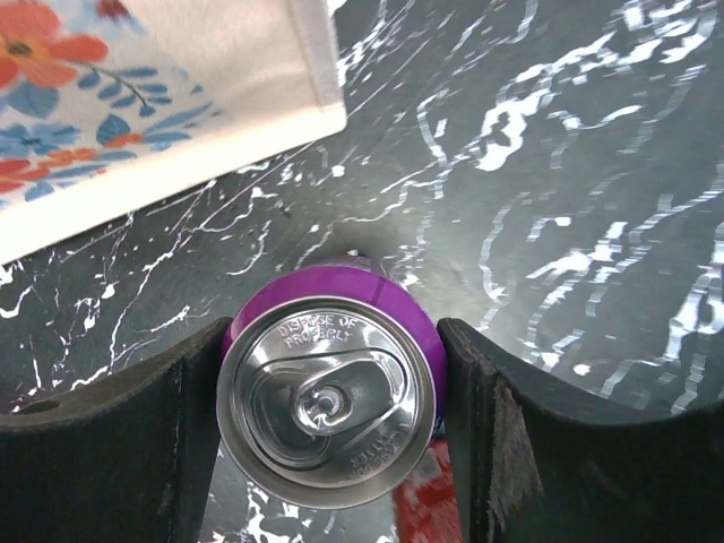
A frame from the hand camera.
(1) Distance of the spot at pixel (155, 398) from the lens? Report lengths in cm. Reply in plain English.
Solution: 8.4 cm, roughly.
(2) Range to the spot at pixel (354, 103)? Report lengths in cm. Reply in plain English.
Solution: Around 25.8 cm.
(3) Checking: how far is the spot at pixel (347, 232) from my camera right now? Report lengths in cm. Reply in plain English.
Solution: About 26.2 cm from the camera.
